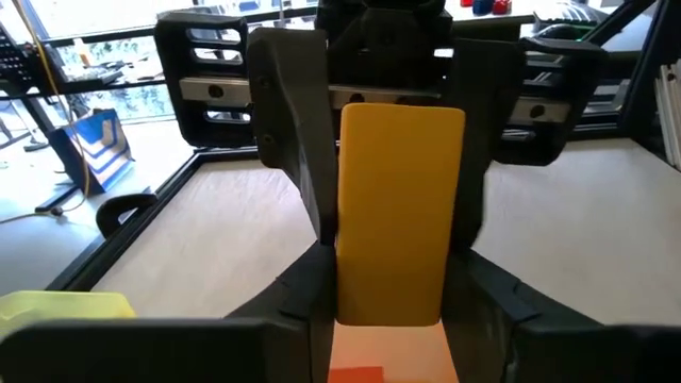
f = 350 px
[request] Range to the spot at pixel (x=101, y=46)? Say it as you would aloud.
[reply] two thousand three hundred ninety-seven millimetres
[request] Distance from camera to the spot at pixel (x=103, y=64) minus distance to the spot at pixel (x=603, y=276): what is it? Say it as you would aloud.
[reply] one thousand seven hundred thirty-four millimetres
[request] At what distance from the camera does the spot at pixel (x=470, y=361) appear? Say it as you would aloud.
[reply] seventy-six millimetres
